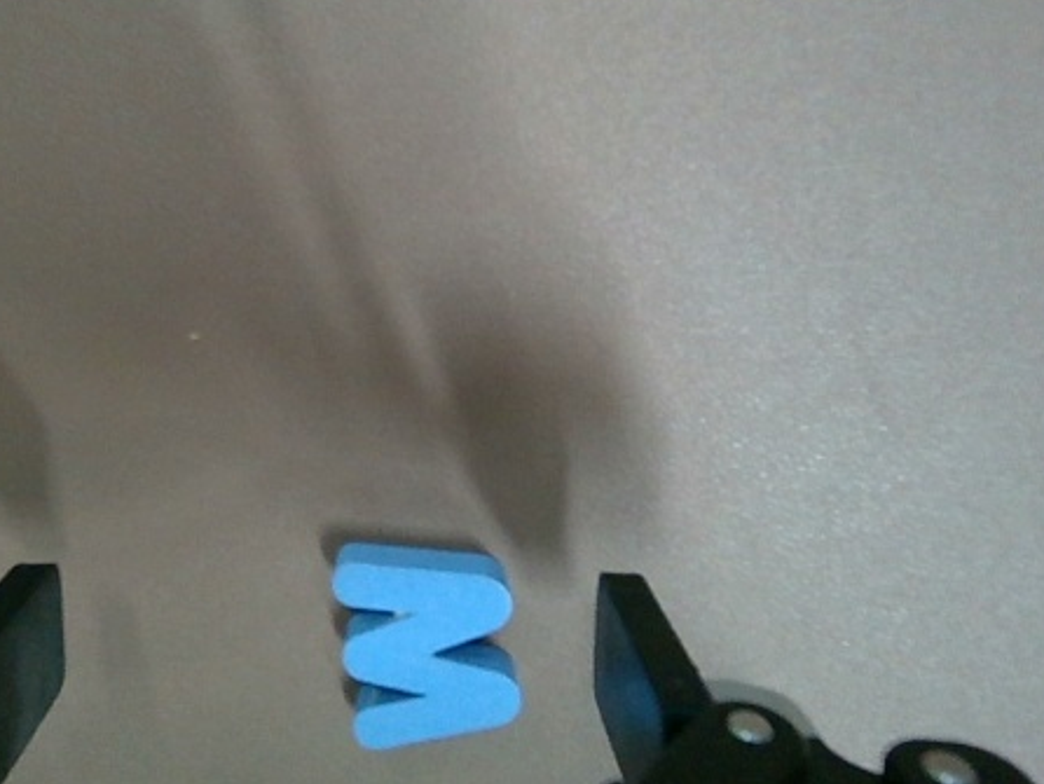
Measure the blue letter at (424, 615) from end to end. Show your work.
Real span ≈ 3.6 cm
Endpoints: (415, 548), (443, 736)
Span in the image = √((443 − 415)² + (736 − 548)²) = 190 px
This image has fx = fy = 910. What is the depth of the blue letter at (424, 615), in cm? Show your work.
Distance from the camera = focal length × real span / span in the image = 910 × 3.6 / 190 = 17.2 cm
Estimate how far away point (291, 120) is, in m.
0.151
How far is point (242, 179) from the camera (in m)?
0.154
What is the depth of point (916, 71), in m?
0.142
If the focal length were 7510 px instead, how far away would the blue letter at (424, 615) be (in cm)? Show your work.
Distance from the camera = focal length × real span / span in the image = 7510 × 3.6 / 190 = 142.3 cm
